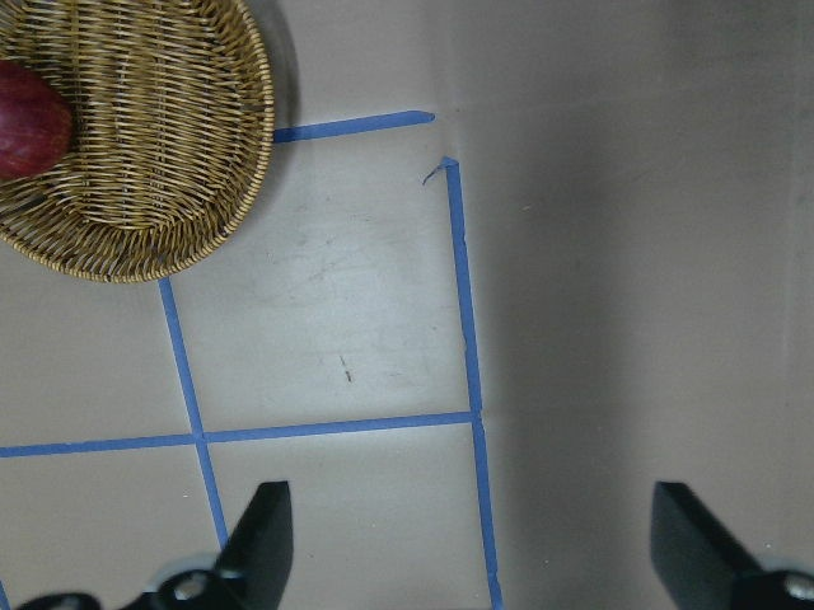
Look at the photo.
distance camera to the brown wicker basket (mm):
425
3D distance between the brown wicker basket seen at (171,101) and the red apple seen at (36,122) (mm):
87
